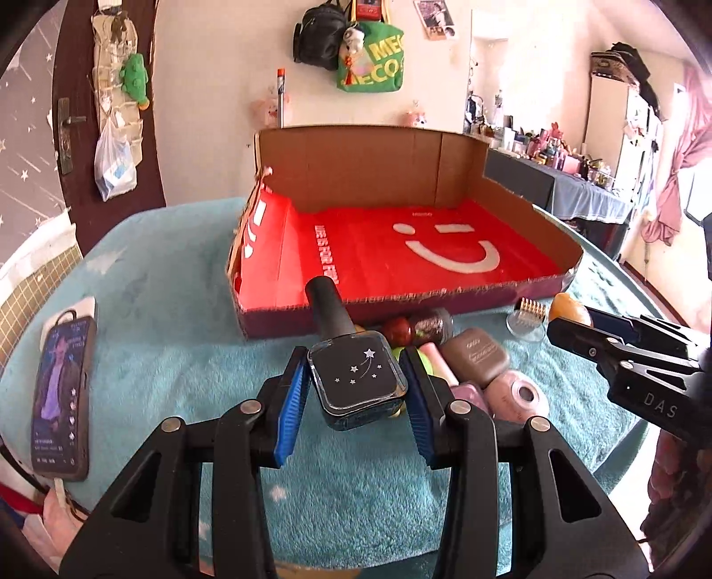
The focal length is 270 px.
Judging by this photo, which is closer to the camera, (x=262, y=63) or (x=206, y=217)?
(x=206, y=217)

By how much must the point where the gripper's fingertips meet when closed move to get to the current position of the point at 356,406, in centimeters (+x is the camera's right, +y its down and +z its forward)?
(0.1, 0.8, -4.0)

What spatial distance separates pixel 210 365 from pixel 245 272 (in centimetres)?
8.1

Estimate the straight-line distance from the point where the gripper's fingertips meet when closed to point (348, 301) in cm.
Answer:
6.5

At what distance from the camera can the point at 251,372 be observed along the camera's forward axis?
185 millimetres

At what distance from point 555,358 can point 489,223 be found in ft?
0.839

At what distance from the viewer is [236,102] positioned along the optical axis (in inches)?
41.10

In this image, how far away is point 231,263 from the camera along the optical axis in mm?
187

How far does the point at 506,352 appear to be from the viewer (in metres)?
0.189

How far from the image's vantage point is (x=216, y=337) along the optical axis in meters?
0.209

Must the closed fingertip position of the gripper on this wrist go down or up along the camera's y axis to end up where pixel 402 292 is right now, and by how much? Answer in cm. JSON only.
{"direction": "up", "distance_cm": 2.7}

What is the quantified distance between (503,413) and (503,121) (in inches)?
74.39

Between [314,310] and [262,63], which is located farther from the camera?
[262,63]

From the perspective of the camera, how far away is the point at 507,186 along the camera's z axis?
121.4cm

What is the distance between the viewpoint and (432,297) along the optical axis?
204mm

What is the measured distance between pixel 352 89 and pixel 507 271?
1.188 metres

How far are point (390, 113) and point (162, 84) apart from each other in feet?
4.075

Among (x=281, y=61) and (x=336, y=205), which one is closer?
(x=336, y=205)

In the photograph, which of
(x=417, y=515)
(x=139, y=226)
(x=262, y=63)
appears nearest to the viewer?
(x=417, y=515)

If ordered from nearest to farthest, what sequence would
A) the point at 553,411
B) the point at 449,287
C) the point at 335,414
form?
the point at 335,414
the point at 553,411
the point at 449,287

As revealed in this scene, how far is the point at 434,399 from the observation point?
0.080m

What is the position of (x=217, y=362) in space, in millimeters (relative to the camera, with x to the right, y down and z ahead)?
(-106, 60, 189)

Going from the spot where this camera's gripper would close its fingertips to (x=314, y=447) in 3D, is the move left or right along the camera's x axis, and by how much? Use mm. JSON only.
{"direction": "left", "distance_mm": 23}

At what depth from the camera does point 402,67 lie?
1.002 meters

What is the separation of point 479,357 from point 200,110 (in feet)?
4.960

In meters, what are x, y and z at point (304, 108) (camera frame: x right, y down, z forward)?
(-0.244, -0.872, 1.143)

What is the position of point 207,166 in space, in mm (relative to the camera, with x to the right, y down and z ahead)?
(-769, -619, 1206)
